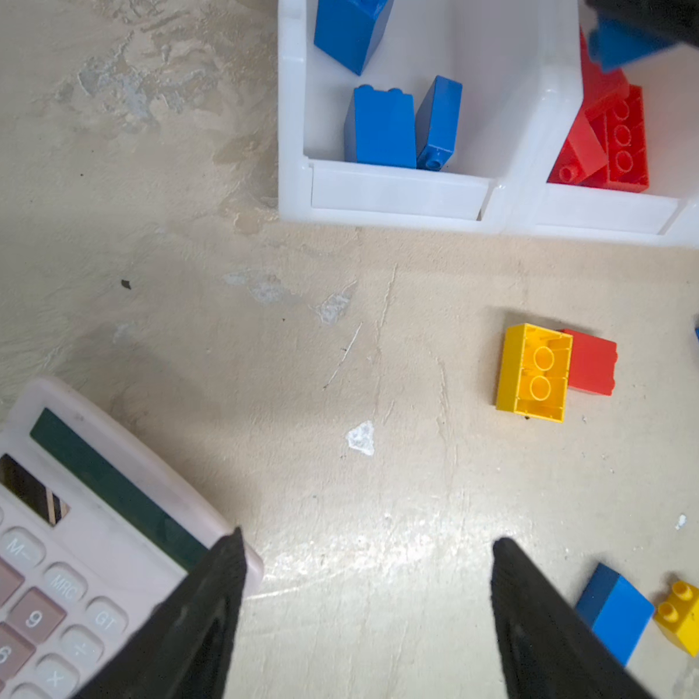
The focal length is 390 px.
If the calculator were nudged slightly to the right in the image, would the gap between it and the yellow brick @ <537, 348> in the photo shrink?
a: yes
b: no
a
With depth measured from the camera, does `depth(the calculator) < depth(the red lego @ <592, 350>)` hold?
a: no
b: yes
b
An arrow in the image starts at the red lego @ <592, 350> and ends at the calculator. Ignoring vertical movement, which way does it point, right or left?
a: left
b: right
a
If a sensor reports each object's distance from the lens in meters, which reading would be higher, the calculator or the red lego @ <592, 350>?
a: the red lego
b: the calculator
a
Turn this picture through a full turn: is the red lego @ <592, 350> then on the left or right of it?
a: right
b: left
a
